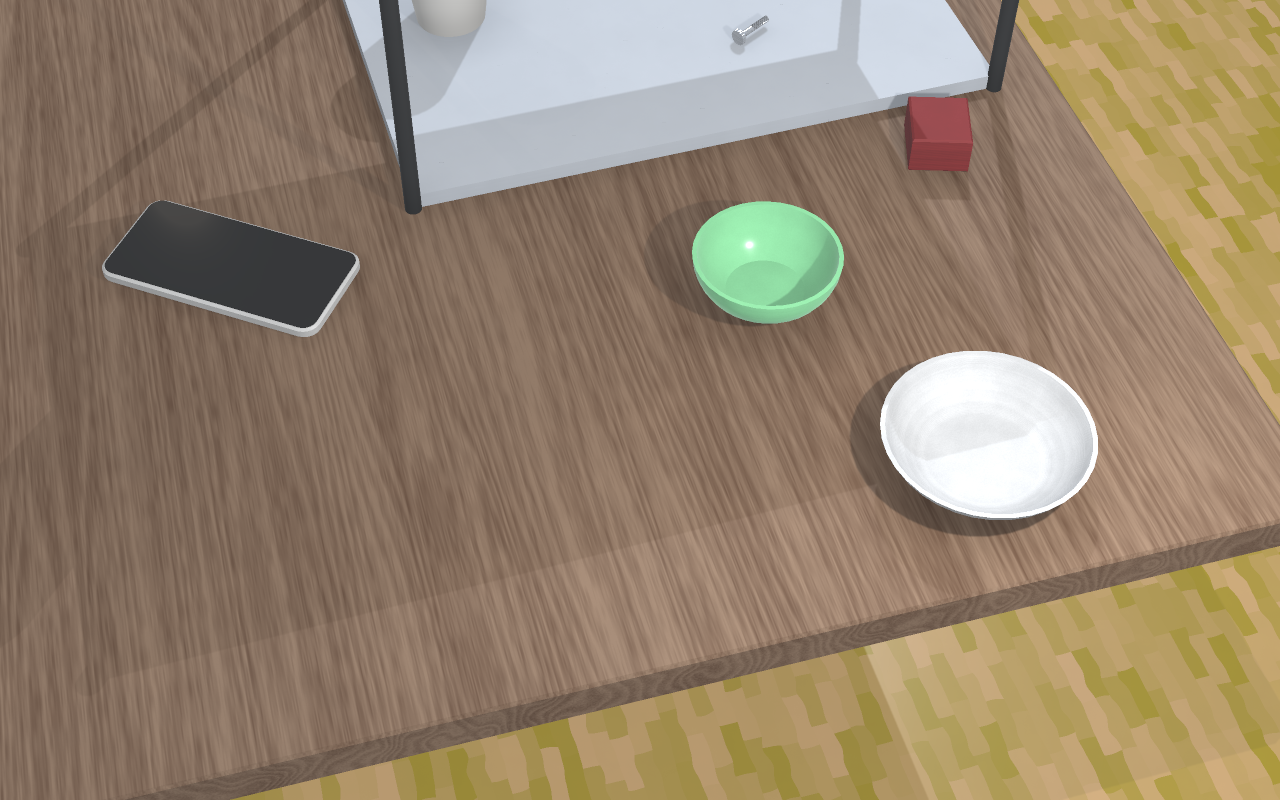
The camera is separated from pixel [362, 172] by 4.2 feet.
The distance of the bolt at [742, 35] from the block at [938, 134] is about 0.6 feet.
In camera coordinates, the bolt at [742, 35] has a depth of 4.4 feet.
The bowl at [989, 435] lies at a distance from pixel [132, 599] of about 1.7 feet.
By my estimate, the bowl at [989, 435] is 3.7 feet from the camera.
The segment joining pixel [362, 172] and pixel [1270, 485] has a length of 2.1 feet.
